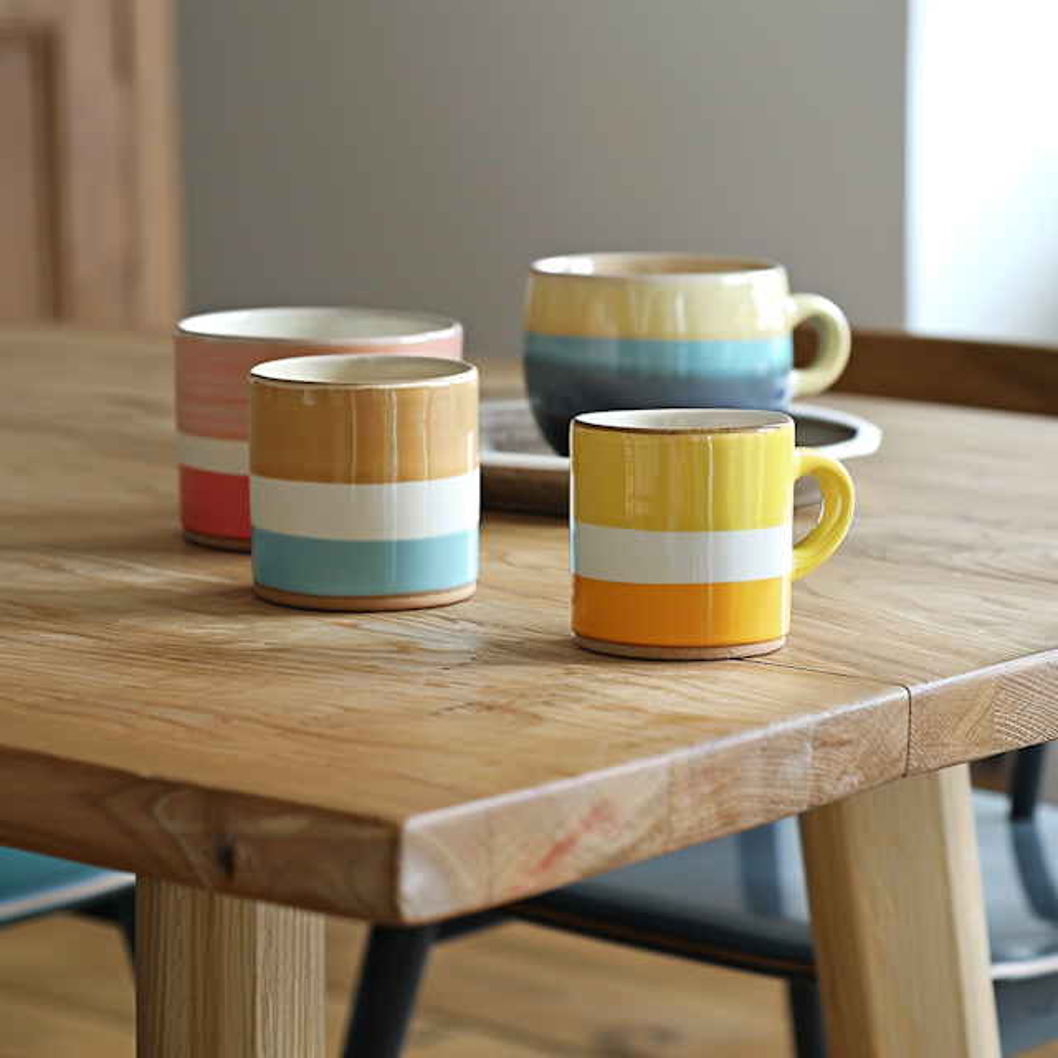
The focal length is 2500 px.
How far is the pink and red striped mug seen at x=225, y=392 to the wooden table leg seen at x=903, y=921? Approximately 13.5 inches.
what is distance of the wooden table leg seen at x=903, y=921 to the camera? Approximately 39.5 inches.
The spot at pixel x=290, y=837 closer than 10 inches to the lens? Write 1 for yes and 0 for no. 0
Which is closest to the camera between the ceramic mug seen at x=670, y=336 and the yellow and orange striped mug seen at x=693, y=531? The yellow and orange striped mug.
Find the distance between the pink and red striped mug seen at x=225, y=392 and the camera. Approximately 39.0 inches.
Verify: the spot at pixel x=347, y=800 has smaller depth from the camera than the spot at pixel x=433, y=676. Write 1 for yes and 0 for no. 1
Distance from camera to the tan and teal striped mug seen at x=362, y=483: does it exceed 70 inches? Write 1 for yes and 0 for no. 0
